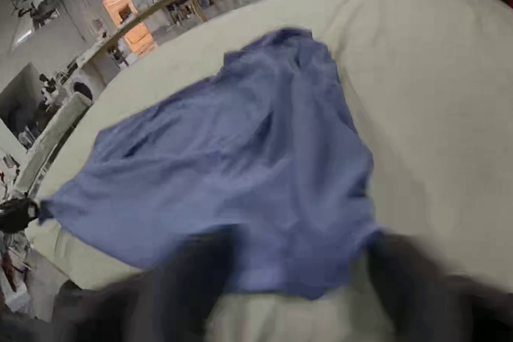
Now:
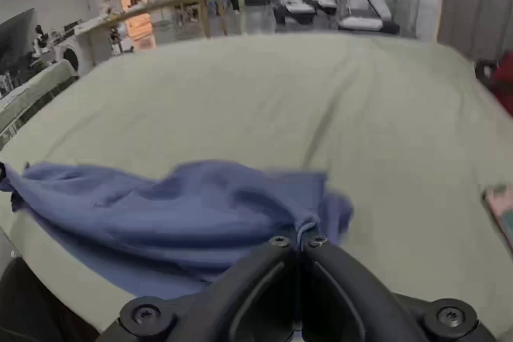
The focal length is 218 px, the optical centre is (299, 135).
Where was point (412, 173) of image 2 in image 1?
[443, 88]
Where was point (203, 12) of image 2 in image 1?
[196, 5]
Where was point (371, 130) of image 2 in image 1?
[388, 56]
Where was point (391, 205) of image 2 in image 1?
[427, 124]
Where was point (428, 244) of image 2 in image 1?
[478, 160]
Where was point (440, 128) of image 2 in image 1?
[461, 41]
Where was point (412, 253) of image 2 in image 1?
[463, 173]
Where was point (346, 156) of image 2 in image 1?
[367, 85]
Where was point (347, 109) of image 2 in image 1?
[358, 42]
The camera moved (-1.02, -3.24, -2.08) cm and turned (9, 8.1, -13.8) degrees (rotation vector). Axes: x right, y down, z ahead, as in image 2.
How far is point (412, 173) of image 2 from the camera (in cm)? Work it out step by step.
Match in image 1: (443, 88)
Lens distortion: too large to triangulate
Depth: about 26.8 cm
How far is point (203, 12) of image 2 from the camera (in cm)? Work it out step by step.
Match in image 1: (196, 5)
Lens distortion: too large to triangulate
Depth: about 156.0 cm
